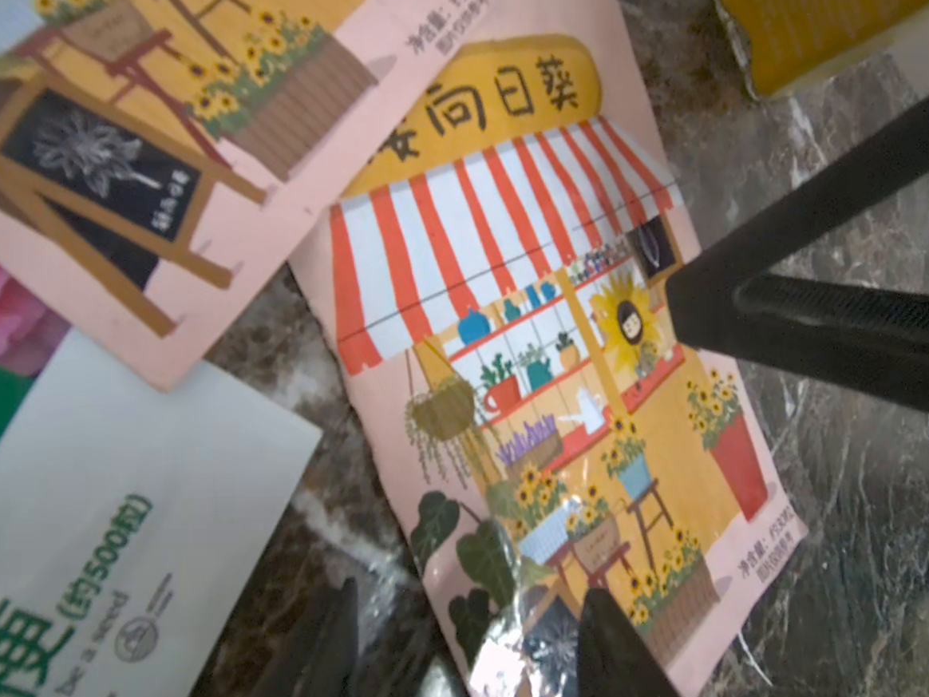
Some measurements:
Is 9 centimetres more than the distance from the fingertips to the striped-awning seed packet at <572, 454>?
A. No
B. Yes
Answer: B
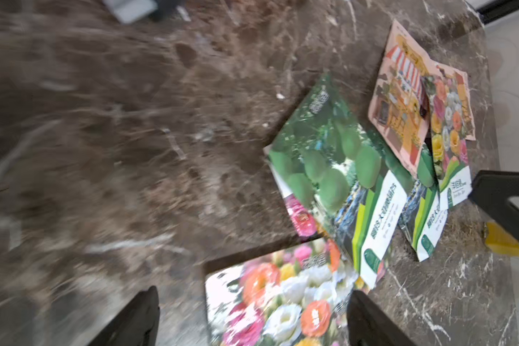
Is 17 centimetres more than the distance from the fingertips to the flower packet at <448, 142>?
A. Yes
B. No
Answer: B
